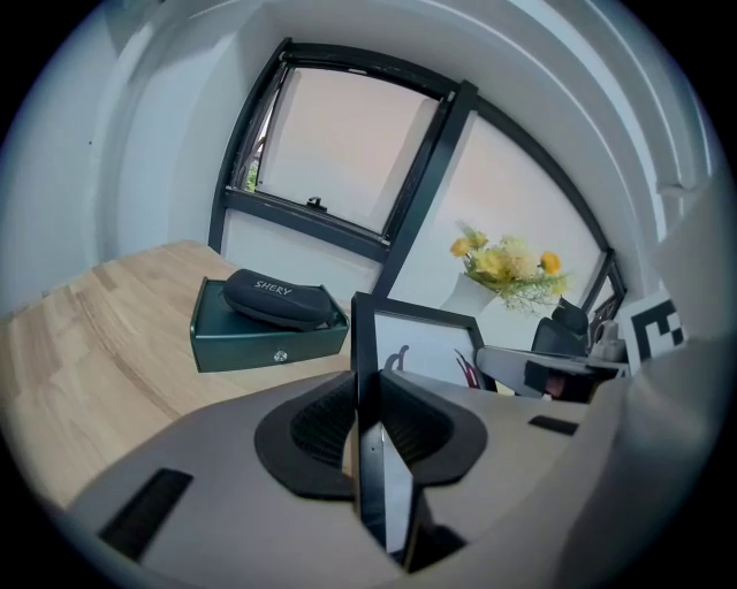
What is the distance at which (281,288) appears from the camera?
22.0 centimetres

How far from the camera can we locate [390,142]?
0.658 metres

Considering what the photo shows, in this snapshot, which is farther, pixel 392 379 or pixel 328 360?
pixel 328 360

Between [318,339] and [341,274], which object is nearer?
[318,339]

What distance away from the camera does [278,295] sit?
212 mm

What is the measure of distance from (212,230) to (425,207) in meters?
1.014

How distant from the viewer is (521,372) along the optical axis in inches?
4.00

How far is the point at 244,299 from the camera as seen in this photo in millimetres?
202

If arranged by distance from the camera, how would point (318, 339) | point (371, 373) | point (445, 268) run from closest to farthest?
point (371, 373) → point (318, 339) → point (445, 268)

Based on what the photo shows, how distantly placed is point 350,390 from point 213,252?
64.5 cm

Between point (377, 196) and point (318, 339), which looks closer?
point (318, 339)

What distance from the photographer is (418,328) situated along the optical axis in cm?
15.0

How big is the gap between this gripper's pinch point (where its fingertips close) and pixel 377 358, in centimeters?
1.3

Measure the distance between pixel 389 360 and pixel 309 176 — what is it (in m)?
0.940

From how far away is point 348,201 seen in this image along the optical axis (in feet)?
2.643

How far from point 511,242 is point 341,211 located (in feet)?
2.553

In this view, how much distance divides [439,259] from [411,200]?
319 mm

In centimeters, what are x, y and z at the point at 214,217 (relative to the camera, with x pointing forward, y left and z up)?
(65.8, 75.1, 36.2)

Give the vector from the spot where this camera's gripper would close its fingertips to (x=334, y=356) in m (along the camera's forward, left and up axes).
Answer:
(0.211, 0.071, -0.073)

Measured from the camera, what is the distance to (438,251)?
0.790 metres

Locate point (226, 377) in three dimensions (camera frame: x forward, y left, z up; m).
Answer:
(0.190, 0.197, -0.122)

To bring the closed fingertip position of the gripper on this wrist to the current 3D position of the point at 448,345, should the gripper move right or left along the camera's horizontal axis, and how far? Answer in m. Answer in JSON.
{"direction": "right", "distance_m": 0.068}

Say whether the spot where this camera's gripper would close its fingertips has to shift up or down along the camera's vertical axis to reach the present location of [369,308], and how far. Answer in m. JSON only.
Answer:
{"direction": "up", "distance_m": 0.039}

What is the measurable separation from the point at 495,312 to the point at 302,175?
1314mm

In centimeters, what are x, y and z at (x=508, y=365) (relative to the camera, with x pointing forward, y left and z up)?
(11.3, -11.6, -6.1)

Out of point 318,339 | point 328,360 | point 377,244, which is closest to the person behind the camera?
point 318,339

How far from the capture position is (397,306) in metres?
0.151
